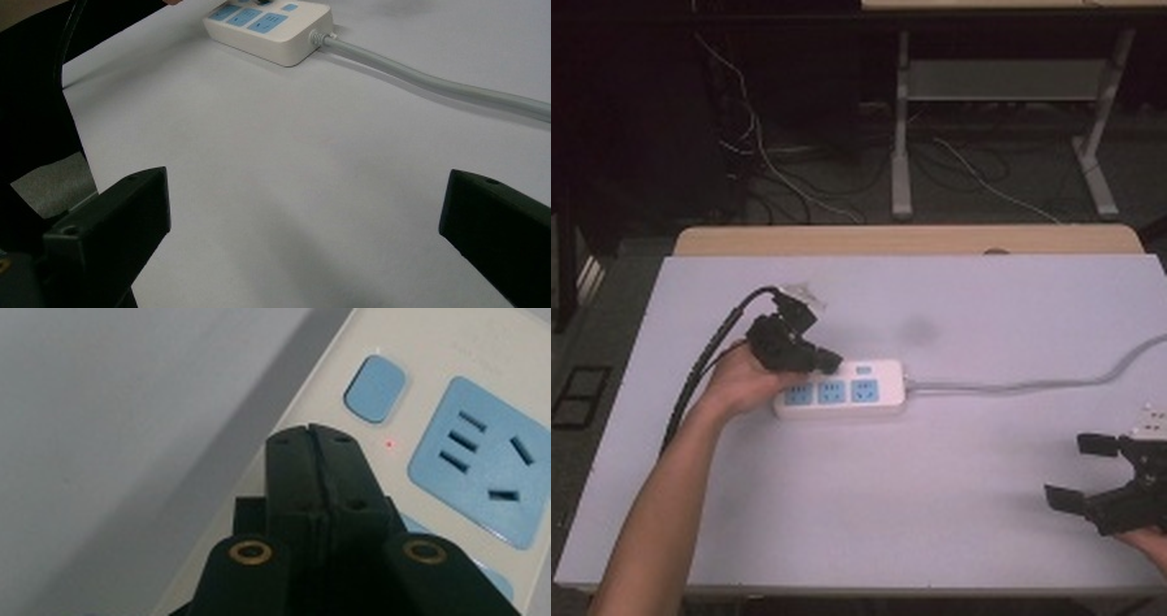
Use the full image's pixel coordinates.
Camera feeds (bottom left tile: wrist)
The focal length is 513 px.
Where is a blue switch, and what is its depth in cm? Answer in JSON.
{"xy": [372, 386], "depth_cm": 12.8}
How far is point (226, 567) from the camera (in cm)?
6.9
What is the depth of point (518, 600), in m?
0.114
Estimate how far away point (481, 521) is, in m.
0.120
